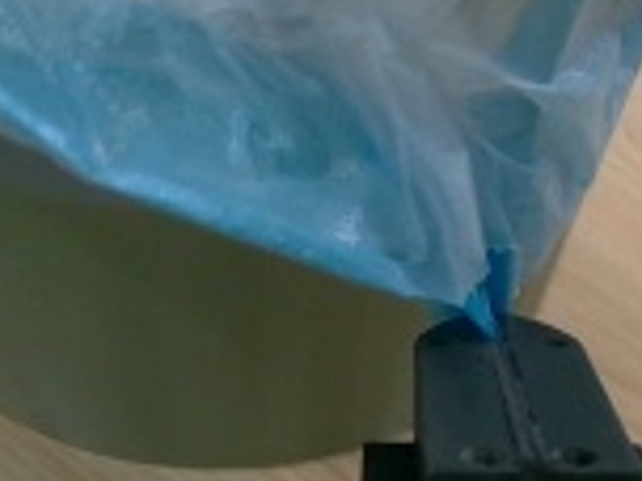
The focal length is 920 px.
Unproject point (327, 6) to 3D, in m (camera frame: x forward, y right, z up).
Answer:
(0.115, 0.001, 0.028)

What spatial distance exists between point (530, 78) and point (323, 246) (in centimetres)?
3.5

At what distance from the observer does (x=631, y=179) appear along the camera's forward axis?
0.28 m

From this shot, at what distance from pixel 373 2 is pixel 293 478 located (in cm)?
10.7

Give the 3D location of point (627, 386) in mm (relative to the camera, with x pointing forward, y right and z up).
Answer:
(209, 72, -34)

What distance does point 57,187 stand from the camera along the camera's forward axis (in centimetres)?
14.5

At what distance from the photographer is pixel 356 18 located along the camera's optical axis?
114mm

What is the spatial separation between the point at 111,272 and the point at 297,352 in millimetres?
36

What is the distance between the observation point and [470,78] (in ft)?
0.39

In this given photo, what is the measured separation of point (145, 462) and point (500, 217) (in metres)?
0.10

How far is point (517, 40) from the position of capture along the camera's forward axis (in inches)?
4.69

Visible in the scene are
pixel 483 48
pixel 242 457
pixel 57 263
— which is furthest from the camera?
pixel 242 457

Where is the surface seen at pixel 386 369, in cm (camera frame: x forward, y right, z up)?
(17.8, 1.3, -2.5)

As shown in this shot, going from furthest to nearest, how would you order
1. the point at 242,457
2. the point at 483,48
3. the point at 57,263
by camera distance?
the point at 242,457, the point at 57,263, the point at 483,48

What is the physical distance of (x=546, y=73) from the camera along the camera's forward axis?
12.2 cm

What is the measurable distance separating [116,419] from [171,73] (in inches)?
3.54

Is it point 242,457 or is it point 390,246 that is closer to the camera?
point 390,246

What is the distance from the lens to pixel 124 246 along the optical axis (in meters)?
0.15

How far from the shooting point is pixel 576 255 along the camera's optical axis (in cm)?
24.7

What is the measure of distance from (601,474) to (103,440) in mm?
134

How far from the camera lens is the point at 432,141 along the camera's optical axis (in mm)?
118

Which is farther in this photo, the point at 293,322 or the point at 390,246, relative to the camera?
the point at 293,322
